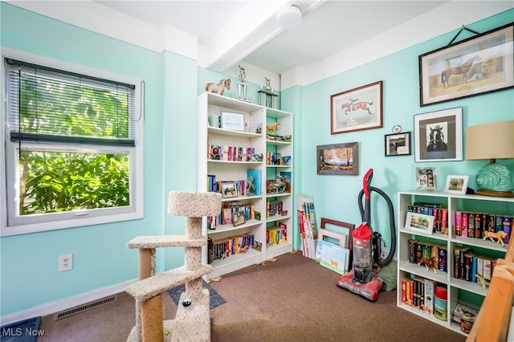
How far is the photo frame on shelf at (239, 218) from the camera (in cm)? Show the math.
Opposite edges: (238, 211), (238, 225)
Real size ≈ 17.8 cm
Size in pixels = 225 − 211 = 14 px
Focal length ≈ 210 px
Distance = focal length × real size / size in pixels = 210 × 17.8 / 14 = 267.0 cm
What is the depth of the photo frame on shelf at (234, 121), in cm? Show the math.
Opposite edges: (221, 121), (244, 121)
Real size ≈ 28.3 cm
Size in pixels = 244 − 221 = 23 px
Distance = focal length × real size / size in pixels = 210 × 28.3 / 23 = 258.4 cm
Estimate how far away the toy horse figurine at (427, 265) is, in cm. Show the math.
Opposite edges: (417, 264), (434, 264)
Real size ≈ 14.7 cm
Size in pixels = 434 − 417 = 17 px
Distance = focal length × real size / size in pixels = 210 × 14.7 / 17 = 181.6 cm
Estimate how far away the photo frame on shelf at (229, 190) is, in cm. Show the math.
Opposite edges: (229, 181), (229, 197)
Real size ≈ 19.4 cm
Size in pixels = 197 − 181 = 16 px
Distance = focal length × real size / size in pixels = 210 × 19.4 / 16 = 254.6 cm
